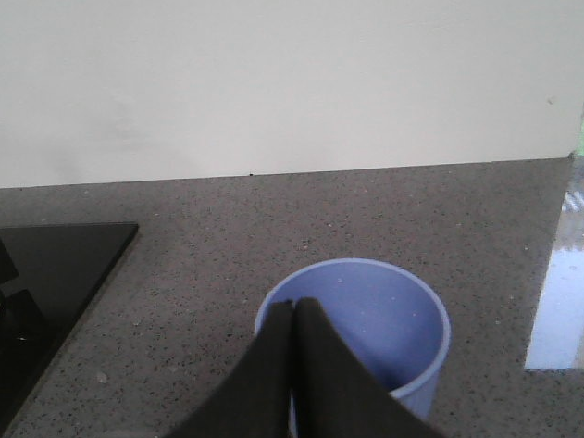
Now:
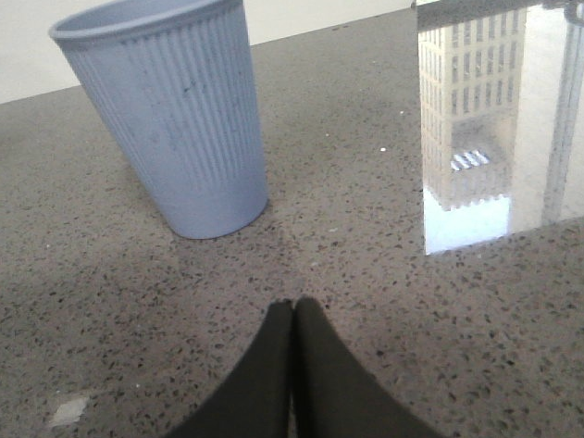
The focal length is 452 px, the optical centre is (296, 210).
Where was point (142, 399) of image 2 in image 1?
out of view
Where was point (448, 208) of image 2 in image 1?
out of view
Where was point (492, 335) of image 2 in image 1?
out of view
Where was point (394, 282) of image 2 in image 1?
out of view
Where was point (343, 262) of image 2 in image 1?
out of view
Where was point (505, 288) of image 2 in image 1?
out of view
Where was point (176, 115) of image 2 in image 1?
out of view
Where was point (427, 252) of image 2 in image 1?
out of view
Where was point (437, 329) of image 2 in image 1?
out of view
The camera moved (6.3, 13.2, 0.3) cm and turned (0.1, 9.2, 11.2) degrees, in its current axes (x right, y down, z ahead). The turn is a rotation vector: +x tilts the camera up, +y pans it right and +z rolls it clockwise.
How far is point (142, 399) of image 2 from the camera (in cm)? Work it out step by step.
Match in image 1: out of view, so can't triangulate
Depth by eye ~ 15.9 cm
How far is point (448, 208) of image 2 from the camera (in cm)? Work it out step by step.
Match in image 1: out of view, so can't triangulate
Depth by eye ~ 21.5 cm
